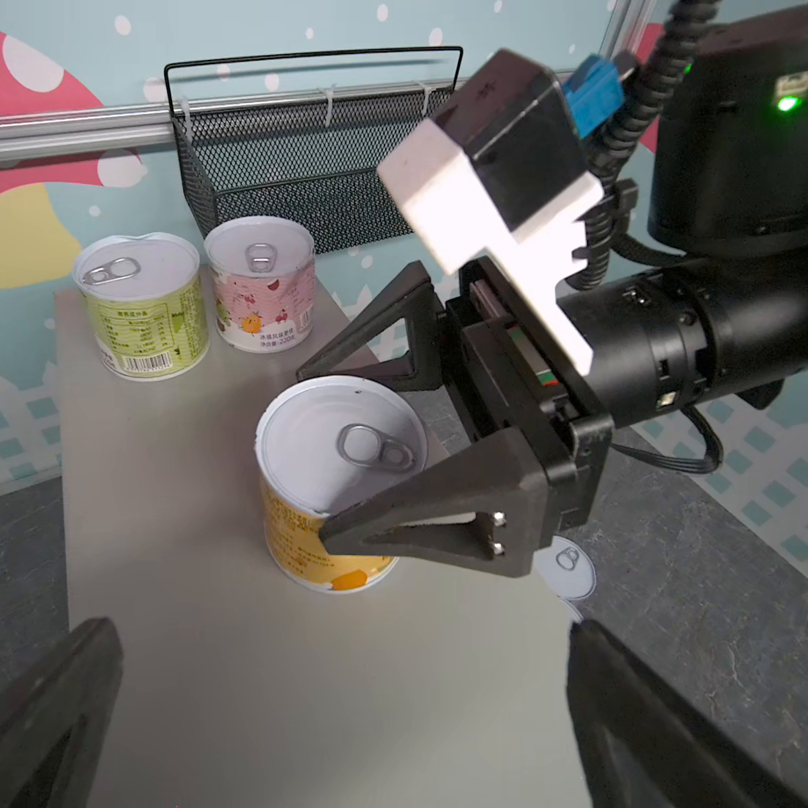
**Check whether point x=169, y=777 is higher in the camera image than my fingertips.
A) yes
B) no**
B) no

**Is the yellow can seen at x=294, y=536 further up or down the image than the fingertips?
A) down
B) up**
B) up

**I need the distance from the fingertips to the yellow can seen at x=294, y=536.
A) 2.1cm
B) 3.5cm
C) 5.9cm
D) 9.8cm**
D) 9.8cm

